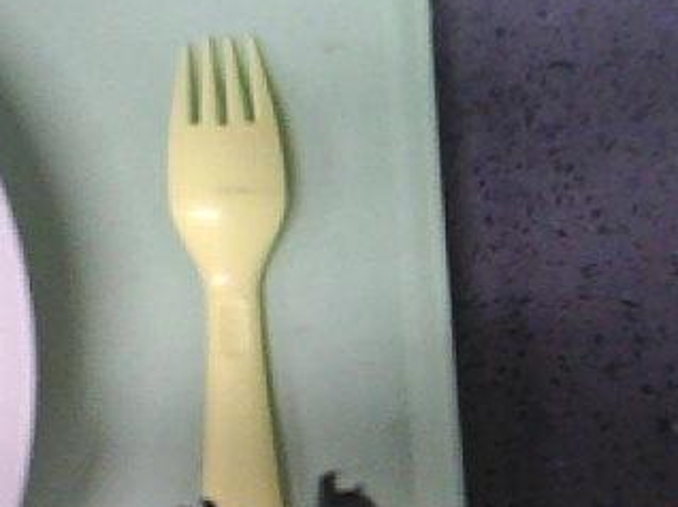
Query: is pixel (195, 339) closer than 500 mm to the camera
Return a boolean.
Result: True
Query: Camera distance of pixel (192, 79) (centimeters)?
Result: 23.6 cm
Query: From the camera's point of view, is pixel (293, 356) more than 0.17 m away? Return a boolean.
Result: True
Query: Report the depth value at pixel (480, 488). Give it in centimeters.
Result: 22.4 cm
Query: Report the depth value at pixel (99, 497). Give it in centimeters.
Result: 21.9 cm
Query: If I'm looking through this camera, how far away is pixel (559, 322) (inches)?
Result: 9.1 in
